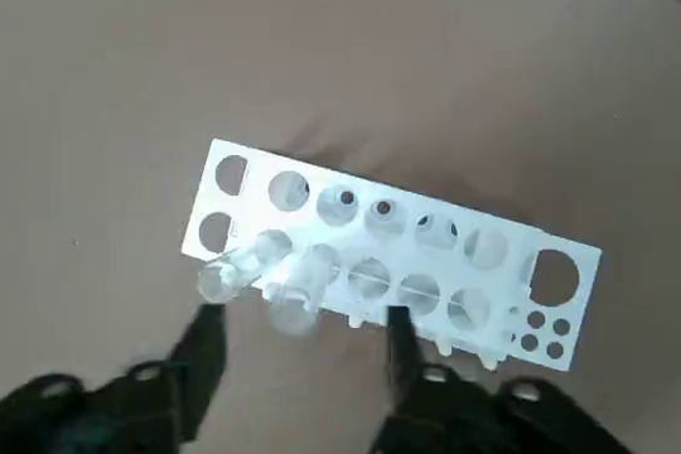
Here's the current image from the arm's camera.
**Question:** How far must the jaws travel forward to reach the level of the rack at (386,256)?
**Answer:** Looks like 11.3 cm.

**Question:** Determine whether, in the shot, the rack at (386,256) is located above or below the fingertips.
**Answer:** The rack at (386,256) appears above the fingertips in the shot.

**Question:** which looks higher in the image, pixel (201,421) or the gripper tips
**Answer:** In the image, the gripper tips appear higher than pixel (201,421).

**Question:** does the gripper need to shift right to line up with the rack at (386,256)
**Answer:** yep

